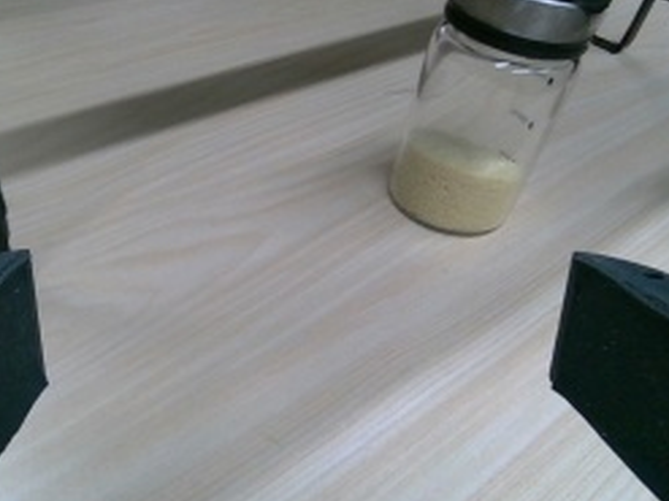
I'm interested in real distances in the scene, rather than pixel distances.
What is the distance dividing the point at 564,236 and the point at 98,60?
0.945ft

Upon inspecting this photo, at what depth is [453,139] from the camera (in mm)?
255

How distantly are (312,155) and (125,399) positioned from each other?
0.169 metres

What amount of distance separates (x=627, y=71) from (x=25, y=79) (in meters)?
0.412

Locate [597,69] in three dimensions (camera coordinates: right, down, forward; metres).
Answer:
(0.185, -0.130, 0.451)

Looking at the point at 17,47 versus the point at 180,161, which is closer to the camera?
the point at 180,161

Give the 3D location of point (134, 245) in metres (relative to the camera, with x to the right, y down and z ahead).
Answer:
(-0.087, -0.002, 0.246)

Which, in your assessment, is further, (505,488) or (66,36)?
(66,36)

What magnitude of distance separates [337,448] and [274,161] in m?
0.160

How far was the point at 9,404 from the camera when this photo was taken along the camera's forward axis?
7.6 centimetres

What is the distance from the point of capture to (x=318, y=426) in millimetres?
201

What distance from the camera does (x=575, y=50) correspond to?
0.229m

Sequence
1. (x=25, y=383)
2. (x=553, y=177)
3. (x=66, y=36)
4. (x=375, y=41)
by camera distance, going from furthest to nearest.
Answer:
(x=375, y=41)
(x=66, y=36)
(x=553, y=177)
(x=25, y=383)

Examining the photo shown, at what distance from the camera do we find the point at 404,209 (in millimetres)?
287

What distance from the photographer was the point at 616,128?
389 mm

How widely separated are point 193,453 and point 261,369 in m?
0.040

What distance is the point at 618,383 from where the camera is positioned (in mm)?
86

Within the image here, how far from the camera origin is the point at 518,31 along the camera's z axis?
0.220 m

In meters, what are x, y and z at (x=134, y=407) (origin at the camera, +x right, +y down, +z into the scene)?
(-0.068, 0.053, 0.192)

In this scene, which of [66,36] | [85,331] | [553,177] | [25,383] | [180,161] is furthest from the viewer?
[66,36]

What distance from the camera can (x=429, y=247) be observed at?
0.907 feet

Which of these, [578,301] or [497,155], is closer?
[578,301]

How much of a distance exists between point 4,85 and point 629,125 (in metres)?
0.382
